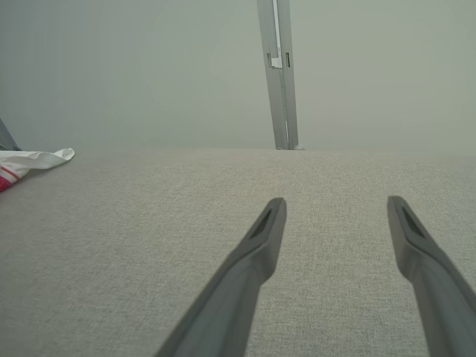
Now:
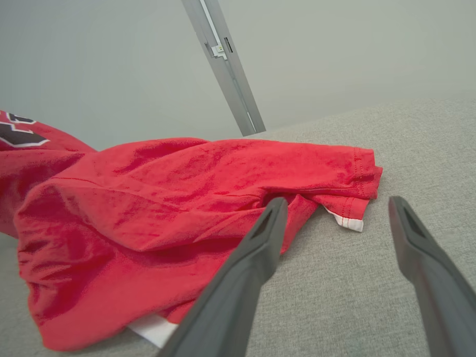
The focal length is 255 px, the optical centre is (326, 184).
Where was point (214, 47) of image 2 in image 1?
[274, 59]
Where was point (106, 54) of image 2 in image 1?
[174, 38]
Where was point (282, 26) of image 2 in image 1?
[341, 56]
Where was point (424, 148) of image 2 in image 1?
[459, 216]
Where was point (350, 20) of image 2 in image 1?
[405, 67]
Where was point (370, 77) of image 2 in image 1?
[410, 122]
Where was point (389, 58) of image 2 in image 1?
[433, 110]
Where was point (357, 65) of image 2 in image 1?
[401, 108]
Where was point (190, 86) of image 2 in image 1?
[240, 87]
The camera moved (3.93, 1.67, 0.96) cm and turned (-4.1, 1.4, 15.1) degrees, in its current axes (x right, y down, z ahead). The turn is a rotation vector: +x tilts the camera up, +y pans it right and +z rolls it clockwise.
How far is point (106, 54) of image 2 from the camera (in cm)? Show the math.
In image 1: (174, 38)
Lens distortion: too large to triangulate
Depth ≈ 59.8 cm
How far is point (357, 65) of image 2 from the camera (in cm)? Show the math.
In image 1: (401, 108)
Lens distortion: small
With the camera's turn undone = (401, 108) rotated by (4.1, -1.4, -15.1) degrees = (371, 72)
Disparity in x = 371 - 357 = 14 px
Pixels from centre = 371 - 326 = 45 px
Depth = (focal length * move right - pixels from centre * move ahead) / disparity = (255 * 3.93 - 45 * 0.96) / 14 = (1002.15 - 43.2) / 14 = 958.95 / 14 = 68.5 cm
